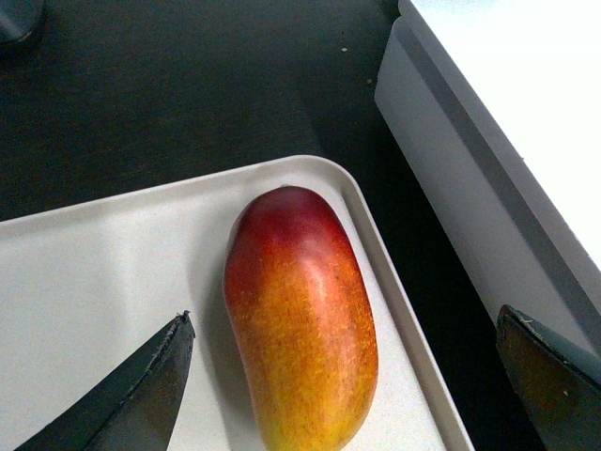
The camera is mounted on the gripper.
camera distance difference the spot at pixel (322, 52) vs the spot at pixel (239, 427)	4.9 inches
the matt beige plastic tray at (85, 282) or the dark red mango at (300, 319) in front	the dark red mango
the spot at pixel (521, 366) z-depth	3.5 inches
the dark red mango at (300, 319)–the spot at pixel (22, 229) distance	6.8 inches
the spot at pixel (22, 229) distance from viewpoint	8.2 inches
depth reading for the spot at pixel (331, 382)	5.3 inches
